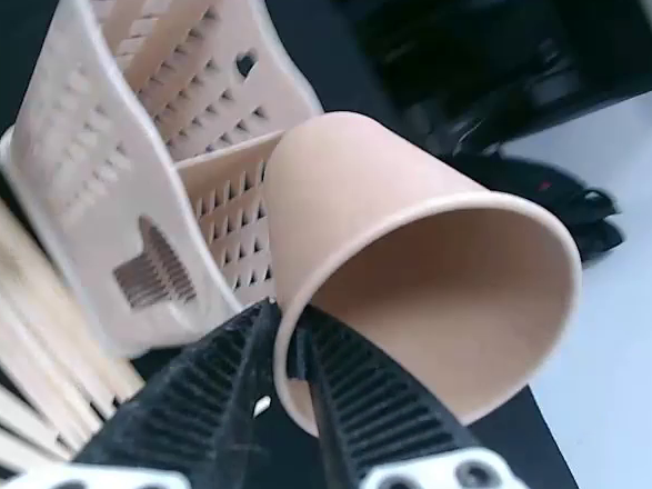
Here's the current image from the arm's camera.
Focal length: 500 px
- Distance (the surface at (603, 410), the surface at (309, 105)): 75cm
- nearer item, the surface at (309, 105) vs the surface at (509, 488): The surface at (509, 488)
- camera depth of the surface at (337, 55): 46cm
